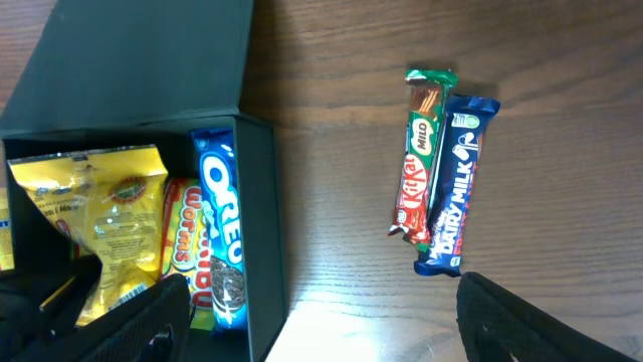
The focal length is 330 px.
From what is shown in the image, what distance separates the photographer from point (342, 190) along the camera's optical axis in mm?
288

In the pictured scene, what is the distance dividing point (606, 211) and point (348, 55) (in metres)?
0.241

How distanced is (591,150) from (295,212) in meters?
0.243

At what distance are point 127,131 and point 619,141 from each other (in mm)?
378

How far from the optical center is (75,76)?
0.255 meters

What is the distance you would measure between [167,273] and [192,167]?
96 millimetres

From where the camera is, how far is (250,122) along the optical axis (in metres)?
0.238

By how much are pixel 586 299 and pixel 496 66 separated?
7.87 inches

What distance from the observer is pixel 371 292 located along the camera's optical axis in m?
0.289

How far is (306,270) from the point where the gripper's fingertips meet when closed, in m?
0.209

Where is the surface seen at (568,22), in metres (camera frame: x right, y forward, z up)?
(0.192, 0.248, 0.121)

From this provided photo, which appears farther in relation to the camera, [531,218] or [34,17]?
[34,17]

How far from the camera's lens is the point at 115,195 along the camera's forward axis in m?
0.260

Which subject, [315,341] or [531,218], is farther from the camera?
[315,341]

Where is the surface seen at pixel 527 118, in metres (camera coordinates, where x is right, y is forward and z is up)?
(0.167, 0.258, 0.049)

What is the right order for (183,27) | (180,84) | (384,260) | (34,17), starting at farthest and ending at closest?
1. (34,17)
2. (384,260)
3. (183,27)
4. (180,84)

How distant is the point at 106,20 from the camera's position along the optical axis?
0.276 metres

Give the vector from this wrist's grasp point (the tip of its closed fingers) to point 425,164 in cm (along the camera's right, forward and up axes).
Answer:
(8.1, 15.3, 4.6)

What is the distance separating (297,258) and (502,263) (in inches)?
6.87

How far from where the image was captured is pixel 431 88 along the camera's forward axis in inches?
9.73

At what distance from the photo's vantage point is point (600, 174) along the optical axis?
252mm

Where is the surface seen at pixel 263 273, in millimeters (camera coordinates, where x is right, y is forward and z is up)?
(-42, 250, -72)

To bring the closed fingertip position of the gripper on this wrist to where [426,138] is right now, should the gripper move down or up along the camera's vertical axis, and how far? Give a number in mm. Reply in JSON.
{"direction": "up", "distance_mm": 66}

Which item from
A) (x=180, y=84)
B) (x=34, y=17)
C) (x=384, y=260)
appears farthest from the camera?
(x=34, y=17)

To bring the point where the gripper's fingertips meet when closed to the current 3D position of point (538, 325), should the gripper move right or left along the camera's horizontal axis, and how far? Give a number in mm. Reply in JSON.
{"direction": "right", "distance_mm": 42}

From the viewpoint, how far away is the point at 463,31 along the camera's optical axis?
0.859 feet
